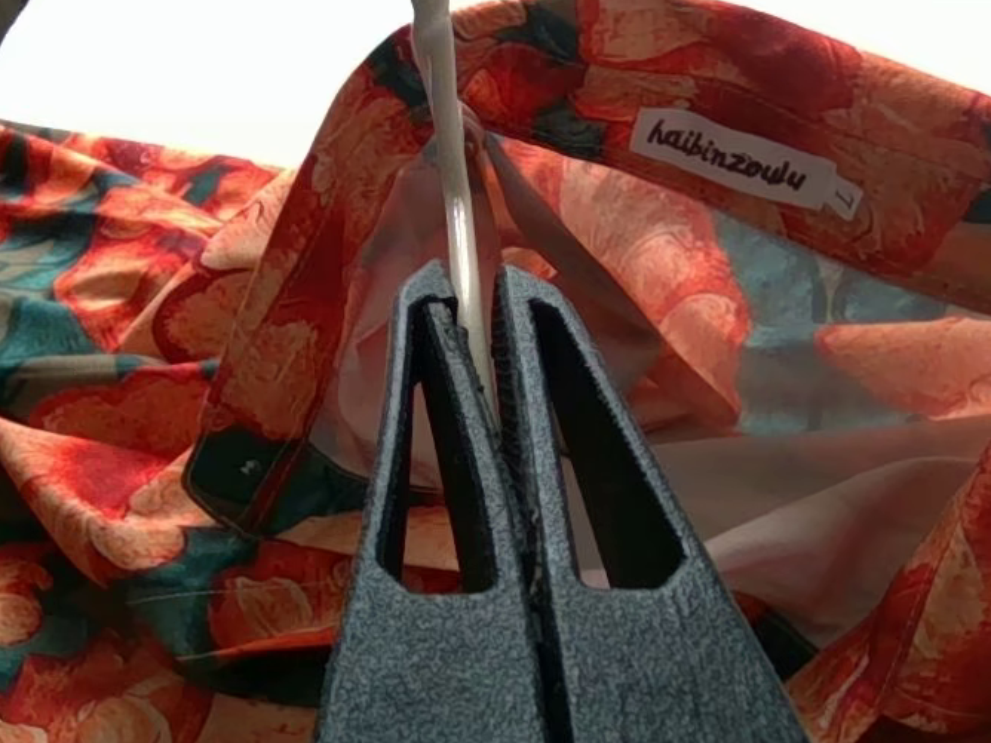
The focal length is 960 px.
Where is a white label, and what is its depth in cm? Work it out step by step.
Position in the image: (743, 160)
Edges: (636, 125), (859, 201)
Apparent span = sqrt((859 - 636)**2 + (201 - 125)**2) = 236 px
Real span ~ 5.3 cm
Depth = focal length * real span / apparent span = 960 * 5.3 / 236 = 21.6 cm
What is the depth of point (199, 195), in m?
0.41
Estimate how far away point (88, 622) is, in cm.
27.0
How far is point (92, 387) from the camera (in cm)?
30.2
